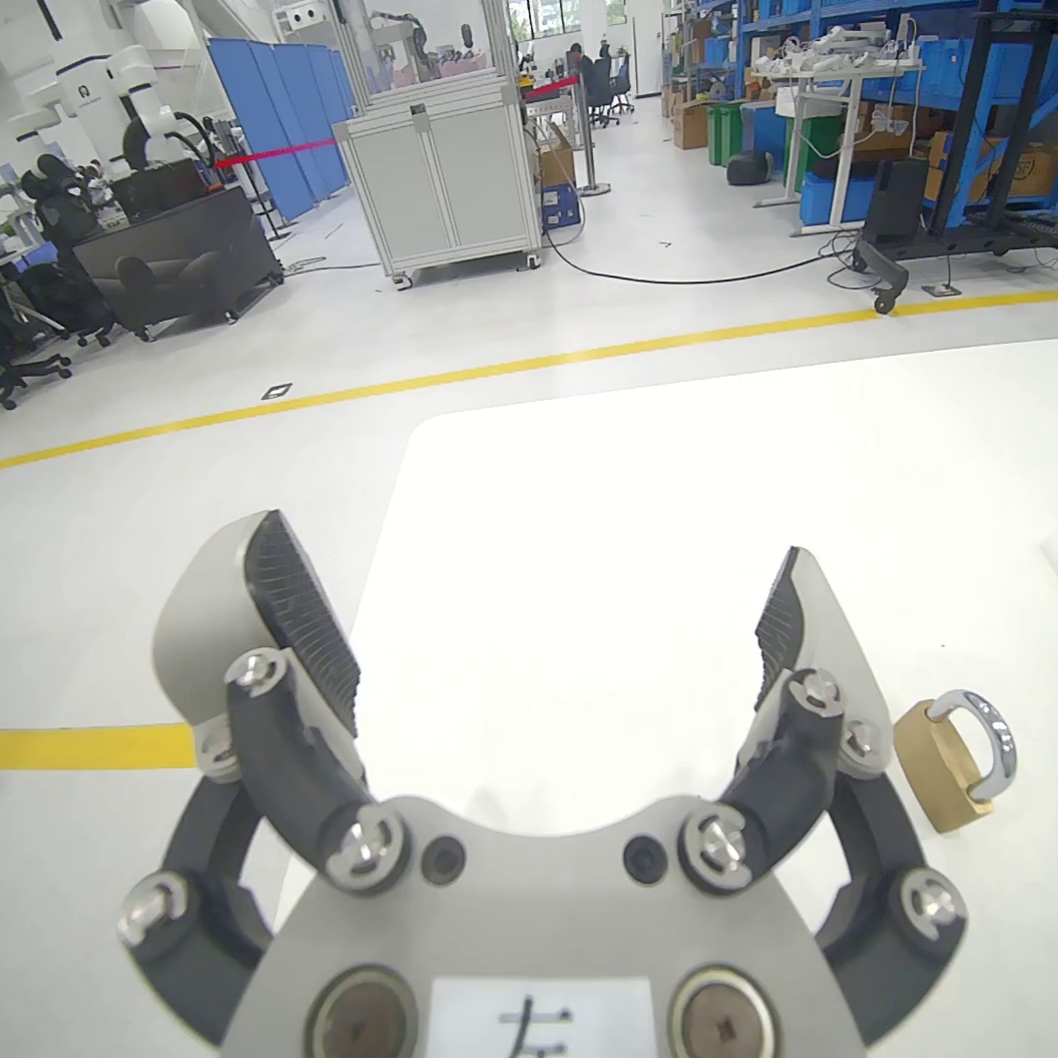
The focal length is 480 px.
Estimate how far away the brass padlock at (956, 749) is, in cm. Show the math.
Actual size ≈ 4.3 cm
Edges: (934, 701), (986, 813)
Apparent size = √((986 − 934)² + (813 − 701)²) = 123 px
Depth = focal length × actual size ÷ apparent size = 480 × 4.3 ÷ 123 = 16.8 cm
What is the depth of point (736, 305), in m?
2.057
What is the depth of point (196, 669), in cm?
8.7
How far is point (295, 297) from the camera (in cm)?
295.9
